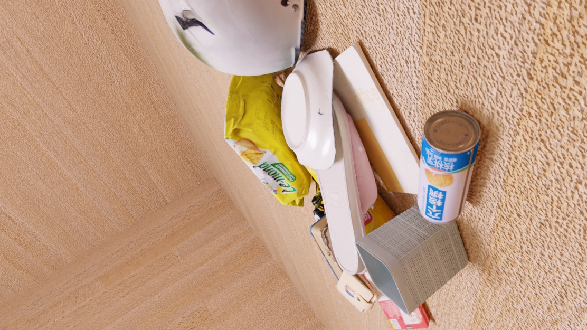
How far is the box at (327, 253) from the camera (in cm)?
101.3
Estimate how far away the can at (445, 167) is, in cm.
50.3
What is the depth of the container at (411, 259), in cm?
63.4
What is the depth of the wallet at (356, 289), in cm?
94.5
